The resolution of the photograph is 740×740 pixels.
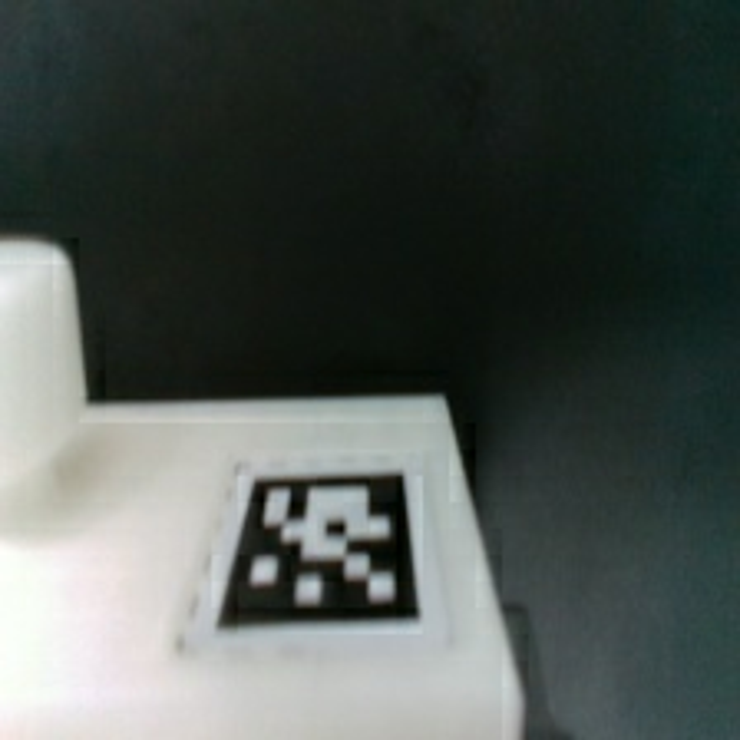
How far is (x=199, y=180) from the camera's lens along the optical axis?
0.088 metres

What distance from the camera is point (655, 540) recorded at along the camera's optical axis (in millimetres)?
100

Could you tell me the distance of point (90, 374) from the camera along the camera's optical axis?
0.093m

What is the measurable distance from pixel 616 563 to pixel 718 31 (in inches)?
2.18

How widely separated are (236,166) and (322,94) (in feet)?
0.053

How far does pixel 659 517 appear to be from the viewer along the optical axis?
9.9 centimetres

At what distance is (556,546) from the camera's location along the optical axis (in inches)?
3.93

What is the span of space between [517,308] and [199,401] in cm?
5.7

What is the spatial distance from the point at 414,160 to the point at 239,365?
37 mm

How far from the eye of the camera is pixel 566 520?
99 mm

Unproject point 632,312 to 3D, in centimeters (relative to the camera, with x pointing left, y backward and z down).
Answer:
(-4.6, -9.3, -0.5)

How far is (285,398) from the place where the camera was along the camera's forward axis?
0.094 metres

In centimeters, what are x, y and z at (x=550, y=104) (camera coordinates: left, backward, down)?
(-2.9, -8.7, -2.4)

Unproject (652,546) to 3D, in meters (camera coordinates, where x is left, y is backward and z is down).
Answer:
(-0.053, -0.100, 0.020)

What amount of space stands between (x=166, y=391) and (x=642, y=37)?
8.8 cm

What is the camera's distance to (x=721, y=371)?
0.095 m

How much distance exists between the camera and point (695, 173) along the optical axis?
89mm
